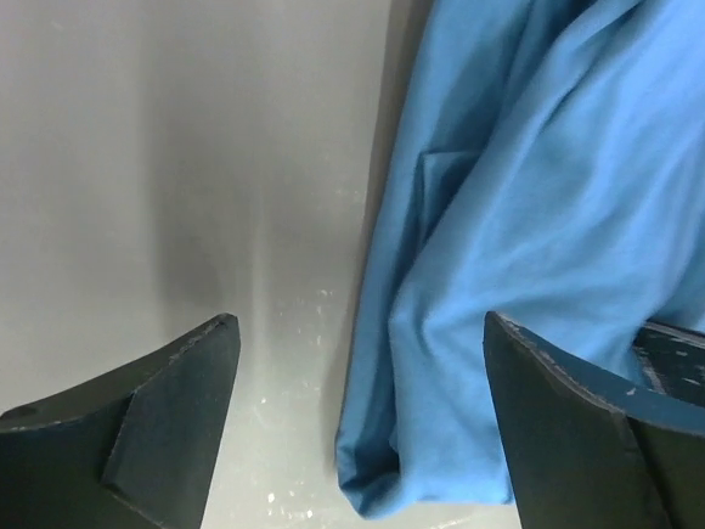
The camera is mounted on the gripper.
Which is nearer to us in this shot, the point at (535, 477) or the point at (483, 483)? -> The point at (535, 477).
How far from the camera would you say the point at (584, 257) is? -> 7.1 inches.
is the camera less than 3 inches away from the point at (501, 279) -> No.
What distance separates the point at (353, 459) from the camera? -> 7.3 inches.
which one closer to camera, the point at (412, 353) or the point at (29, 128)? -> The point at (29, 128).
